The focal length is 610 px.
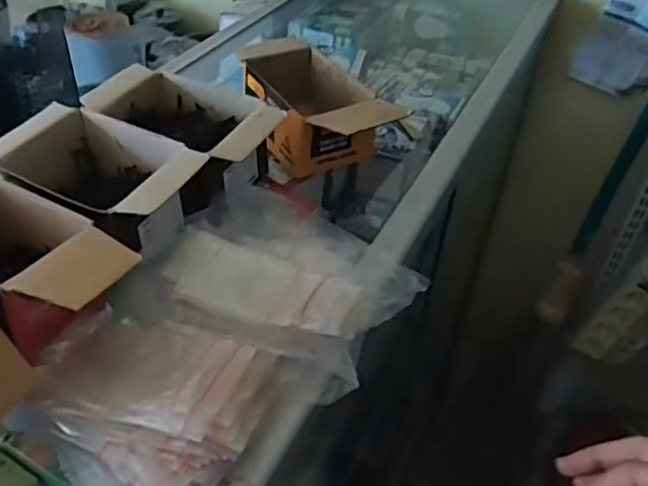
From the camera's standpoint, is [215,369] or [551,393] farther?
[551,393]

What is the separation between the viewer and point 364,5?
1189mm

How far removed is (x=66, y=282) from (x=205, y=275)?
0.110 m

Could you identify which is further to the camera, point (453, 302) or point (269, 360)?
point (453, 302)

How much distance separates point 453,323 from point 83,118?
48.68 inches

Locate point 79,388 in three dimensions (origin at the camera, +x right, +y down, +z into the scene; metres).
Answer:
(-0.152, 0.090, 0.370)

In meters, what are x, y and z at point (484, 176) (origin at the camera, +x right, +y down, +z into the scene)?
(0.349, -0.147, 1.378)

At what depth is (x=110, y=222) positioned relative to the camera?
419 mm

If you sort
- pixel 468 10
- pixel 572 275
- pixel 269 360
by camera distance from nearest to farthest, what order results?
pixel 269 360, pixel 468 10, pixel 572 275

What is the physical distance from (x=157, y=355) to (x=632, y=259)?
112.3cm

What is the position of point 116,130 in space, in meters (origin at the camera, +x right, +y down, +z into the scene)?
(-0.172, -0.094, 0.495)

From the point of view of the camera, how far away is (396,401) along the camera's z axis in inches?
61.78

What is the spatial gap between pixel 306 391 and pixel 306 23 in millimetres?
822

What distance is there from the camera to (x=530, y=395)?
5.109ft

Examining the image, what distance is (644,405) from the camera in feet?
4.593

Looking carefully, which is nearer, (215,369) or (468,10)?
(215,369)

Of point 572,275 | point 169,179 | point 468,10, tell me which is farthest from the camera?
point 572,275

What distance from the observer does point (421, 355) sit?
161.5cm

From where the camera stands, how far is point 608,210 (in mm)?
1250

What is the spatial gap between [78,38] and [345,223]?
0.584m

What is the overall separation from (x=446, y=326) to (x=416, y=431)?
10.64 inches

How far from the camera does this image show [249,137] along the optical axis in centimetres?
50.0

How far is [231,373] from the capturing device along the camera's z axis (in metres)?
0.360
